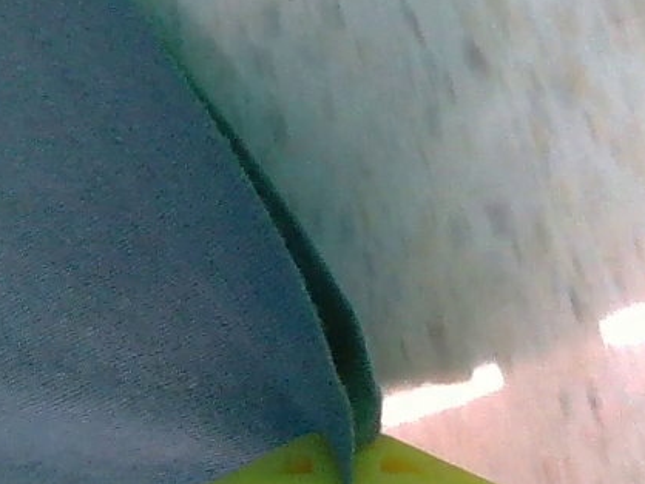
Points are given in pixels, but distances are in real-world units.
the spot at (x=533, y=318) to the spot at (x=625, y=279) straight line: 1.5 centimetres
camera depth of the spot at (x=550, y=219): 9.1 centimetres
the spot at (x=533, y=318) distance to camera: 9.7 centimetres
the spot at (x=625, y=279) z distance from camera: 9.3 centimetres
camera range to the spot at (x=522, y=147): 8.8 centimetres
